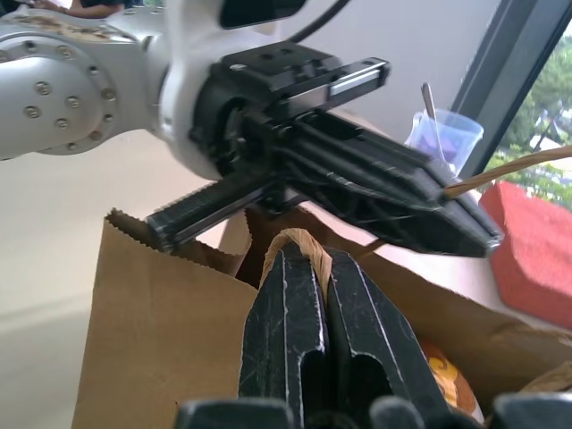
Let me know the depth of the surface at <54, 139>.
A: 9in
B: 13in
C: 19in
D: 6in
D: 6in
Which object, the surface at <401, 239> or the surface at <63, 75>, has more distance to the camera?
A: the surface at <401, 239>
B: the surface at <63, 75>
B: the surface at <63, 75>
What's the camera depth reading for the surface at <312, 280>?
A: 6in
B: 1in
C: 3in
C: 3in
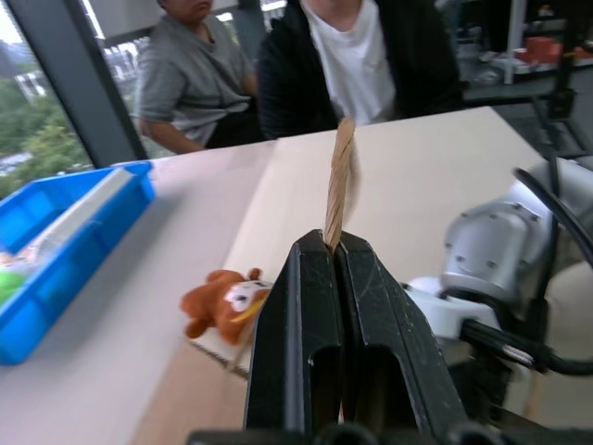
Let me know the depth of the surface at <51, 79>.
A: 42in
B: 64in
A: 42in
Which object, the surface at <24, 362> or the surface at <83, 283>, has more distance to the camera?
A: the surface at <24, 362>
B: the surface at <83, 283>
B: the surface at <83, 283>
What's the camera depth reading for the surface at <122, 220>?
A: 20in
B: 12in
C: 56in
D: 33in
A: 20in
